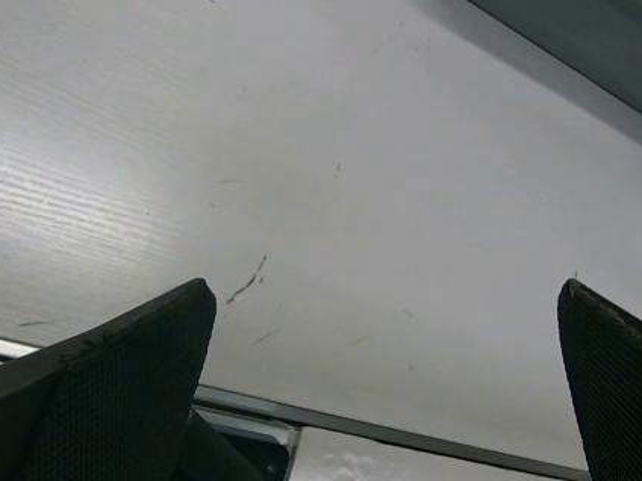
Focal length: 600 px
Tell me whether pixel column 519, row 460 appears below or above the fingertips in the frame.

below

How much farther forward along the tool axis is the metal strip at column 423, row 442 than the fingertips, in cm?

7.0 cm

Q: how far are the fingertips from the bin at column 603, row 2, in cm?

38.2 cm

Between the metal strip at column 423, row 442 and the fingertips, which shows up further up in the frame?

the fingertips

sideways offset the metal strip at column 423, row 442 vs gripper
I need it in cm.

1.8 cm right

